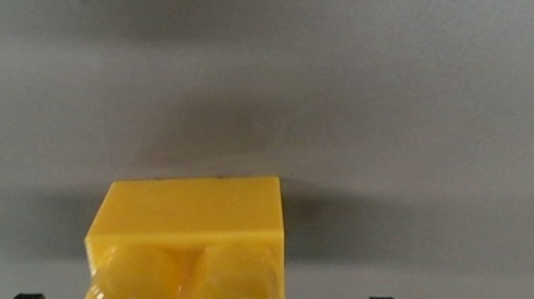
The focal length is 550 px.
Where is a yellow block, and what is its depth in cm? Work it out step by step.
Pixel: (193, 244)
Edge pixels: (90, 263), (283, 259)
Apparent size = √((283 − 90)² + (263 − 259)²) = 193 px
True size ≈ 6.0 cm
Distance = focal length × true size / apparent size = 550 × 6.0 / 193 = 17.1 cm
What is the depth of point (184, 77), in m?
0.189
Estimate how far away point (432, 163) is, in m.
0.200
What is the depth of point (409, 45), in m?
0.184
